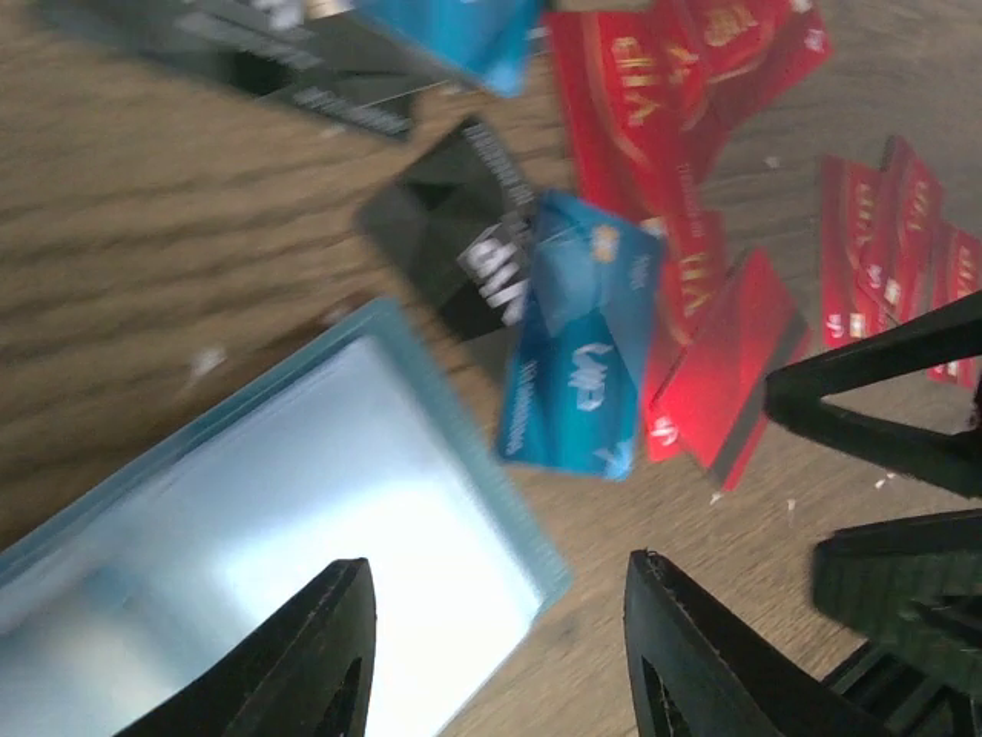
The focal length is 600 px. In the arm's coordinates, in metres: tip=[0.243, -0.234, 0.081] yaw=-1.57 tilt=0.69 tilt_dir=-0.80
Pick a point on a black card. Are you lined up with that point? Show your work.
Black card: pixel (451, 224)
Spot straight below the gripper: (373, 522)
Error right in the picture ≈ 0.027 m
Error up in the picture ≈ 0.080 m
Picture right, in the arm's axes = (cos(yaw), sin(yaw)) = (cos(-1.57), sin(-1.57)) = (0.001, -1.000)
Picture up, in the arm's axes = (-sin(yaw), cos(yaw)) = (1.000, 0.001)
Move = error right · picture right + error up · picture up = 0.027 · (0.001, -1.000) + 0.080 · (1.000, 0.001) = (0.080, -0.027) m
Goal = tip + move = (0.243, -0.234) + (0.080, -0.027) = (0.323, -0.261) m
Distance to move = √(0.080² + (-0.027)²) = 0.084 m
Lined up (within 0.02 m)? 0.084 ≥ 0.02, so no
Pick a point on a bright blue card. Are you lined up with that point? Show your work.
Bright blue card: pixel (580, 330)
Spot straight below the gripper: (373, 522)
Error right in the picture ≈ 0.073 m
Error up in the picture ≈ 0.051 m
Picture right, in the arm's axes = (cos(yaw), sin(yaw)) = (cos(-1.57), sin(-1.57)) = (0.001, -1.000)
Picture up, in the arm's axes = (-sin(yaw), cos(yaw)) = (1.000, 0.001)
Move = error right · picture right + error up · picture up = 0.073 · (0.001, -1.000) + 0.051 · (1.000, 0.001) = (0.051, -0.073) m
Goal = tip + move = (0.243, -0.234) + (0.051, -0.073) = (0.294, -0.307) m
Distance to move = √(0.051² + (-0.073)²) = 0.089 m
Lined up (within 0.02 m)? 0.089 ≥ 0.02, so no
